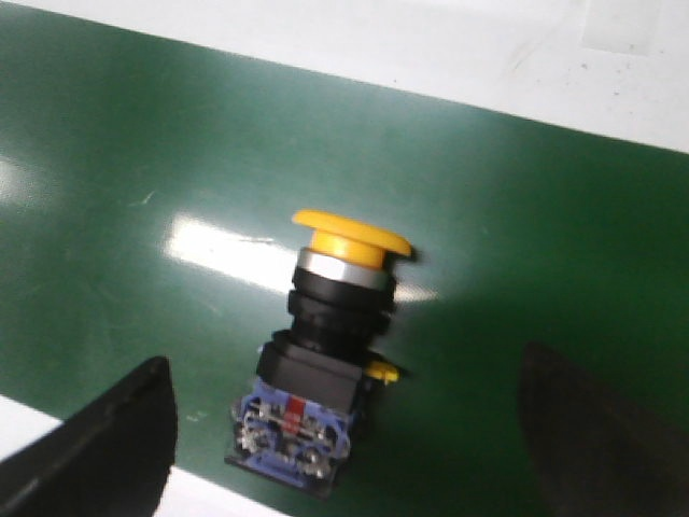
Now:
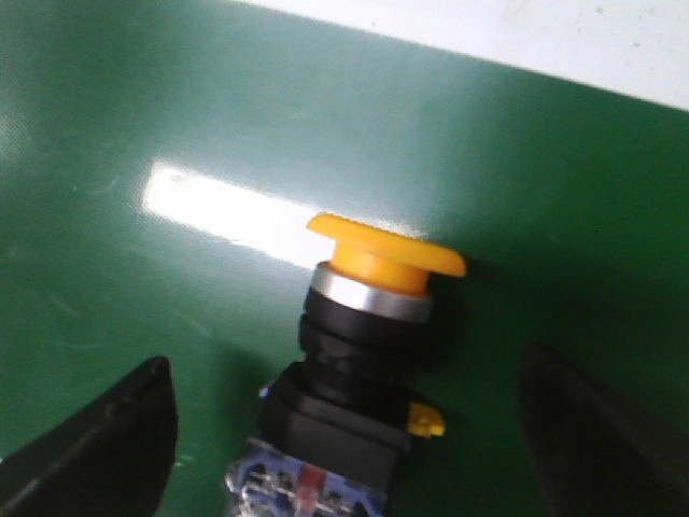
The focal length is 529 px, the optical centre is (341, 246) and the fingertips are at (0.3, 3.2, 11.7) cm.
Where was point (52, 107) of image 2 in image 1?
[102, 138]
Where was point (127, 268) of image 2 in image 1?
[158, 264]
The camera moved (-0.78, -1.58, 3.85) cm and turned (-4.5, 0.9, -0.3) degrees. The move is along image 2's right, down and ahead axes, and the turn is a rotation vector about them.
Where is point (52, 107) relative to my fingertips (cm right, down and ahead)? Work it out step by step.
Same point in image 1: (102, 138)
Lens distortion: small
With the camera's turn undone = (102, 138) rotated by (4.5, -0.9, 0.3) degrees = (88, 92)
Parallax in x = 88 - 52 = 36 px
Pixels from centre = 88 - 341 = -253 px
Depth = (focal length × move right - pixels from centre × move ahead) / parallax = (529 × (-0.78) - (-253) × 3.85) / 36 = (-412.62 - (-974.05)) / 36 = 561.43 / 36 = 15.6 cm
Right of the camera ≈ -8.4 cm
Down from the camera ≈ -4.0 cm
From the fingertips = (right, down, depth) - fingertips = (-8.4, -4.0, 15.6) - (0.3, 3.2, 11.7) = (-8.7, -7.2, 3.9) cm
Between the fingers? no
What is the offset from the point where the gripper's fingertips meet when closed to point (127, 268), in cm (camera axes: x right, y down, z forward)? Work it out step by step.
Same point in image 1: (158, 264)
Lens distortion: small
With the camera's turn undone = (158, 264) rotated by (4.5, -0.9, 0.3) degrees = (149, 221)
Parallax in y = 221 - 268 = -47 px
Pixels from centre = 221 - 246 = -25 px
Depth = (focal length × move down - pixels from centre × move ahead) / parallax = (529 × (-1.58) - (-25) × 3.85) / (-47) = (-835.82 - (-96.25)) / (-47) = -739.57 / (-47) = 15.7 cm
Right of the camera = (x - centre x) × depth / focal length = (127 - 341) × 15.7 / 529 = -6.4 cm
Down from the camera = (y - centre y) × depth / focal length = (268 - 246) × 15.7 / 529 = 0.7 cm
From the fingertips = (right, down, depth) - fingertips = (-6.4, 0.7, 15.7) - (0.3, 3.2, 11.7) = (-6.7, -2.5, 4.0) cm
Between the fingers? no
